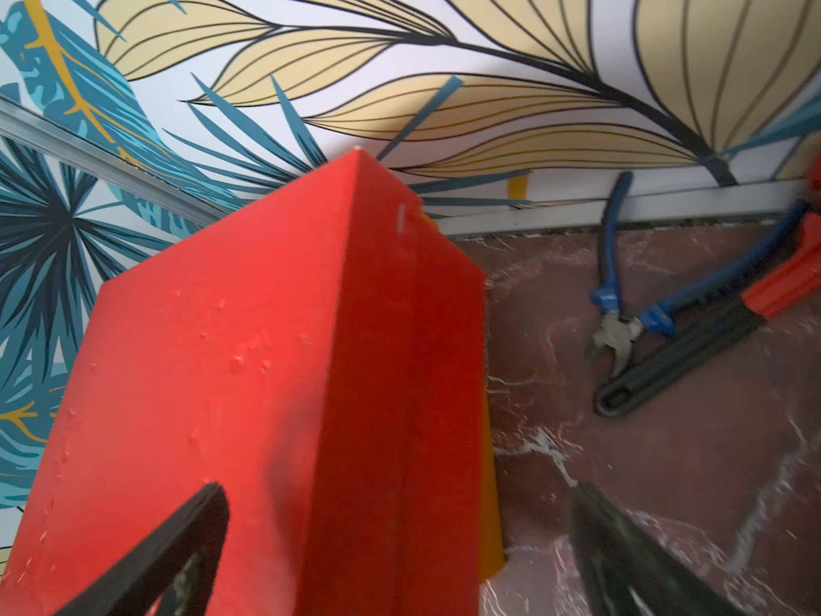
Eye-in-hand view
### Determine which is closer to the fingertips between the red box @ (257, 373) and the red pipe wrench @ (790, 278). Answer in a sentence.
Relative to the fingertips, the closer of the red box @ (257, 373) and the red pipe wrench @ (790, 278) is the red box.

